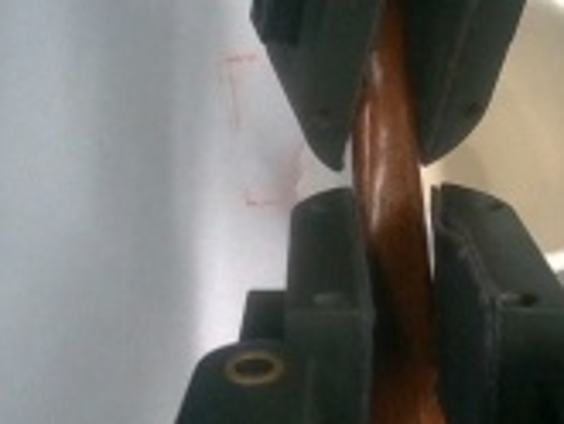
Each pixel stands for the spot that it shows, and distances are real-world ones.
A straight line from the spot at pixel <531, 329> to the spot at pixel <456, 292> would be thirteen millimetres long.
Of the spot at pixel <528, 398> and the spot at pixel <247, 193>, the shallower in depth is the spot at pixel <528, 398>.
The camera sees the spot at pixel <261, 412> at a depth of sixty-five millimetres.
Measured from the camera, the closer of the spot at pixel <552, 394> and the spot at pixel <220, 155> is the spot at pixel <552, 394>.
Straight-line distance, the spot at pixel <552, 394> to the spot at pixel <261, 412>: twenty-eight millimetres.
The spot at pixel <531, 329> has a depth from the camera of seventy millimetres.
The estimated depth of the spot at pixel <456, 292> from the camera is eighty-two millimetres.
The Euclidean distance from the spot at pixel <247, 193> to the spot at pixel <220, 155> measures thirteen millimetres.
